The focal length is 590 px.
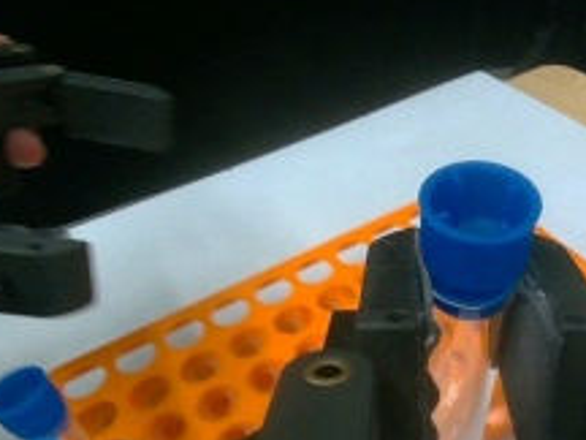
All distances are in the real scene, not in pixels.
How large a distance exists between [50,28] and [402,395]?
1119 mm

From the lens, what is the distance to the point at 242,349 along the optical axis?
27.3 centimetres

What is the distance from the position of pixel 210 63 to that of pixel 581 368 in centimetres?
120.7

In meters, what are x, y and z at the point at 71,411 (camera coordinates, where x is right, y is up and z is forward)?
(-0.090, -0.080, 0.263)

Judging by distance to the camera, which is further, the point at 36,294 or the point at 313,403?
the point at 36,294

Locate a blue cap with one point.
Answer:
(478, 240)

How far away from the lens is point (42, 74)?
24.1cm

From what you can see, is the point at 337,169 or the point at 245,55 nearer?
the point at 337,169

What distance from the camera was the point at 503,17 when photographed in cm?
143.3

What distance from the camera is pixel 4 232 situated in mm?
170

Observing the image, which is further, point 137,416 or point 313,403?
point 137,416

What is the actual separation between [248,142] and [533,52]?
739mm

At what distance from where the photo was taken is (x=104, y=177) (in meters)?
1.20

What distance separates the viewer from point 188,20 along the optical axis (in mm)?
1150

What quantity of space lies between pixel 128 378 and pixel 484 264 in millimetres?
229

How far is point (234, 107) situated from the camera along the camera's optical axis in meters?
1.29

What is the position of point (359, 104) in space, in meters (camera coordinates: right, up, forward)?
(0.164, 0.276, 1.425)

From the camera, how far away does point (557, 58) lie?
1411mm
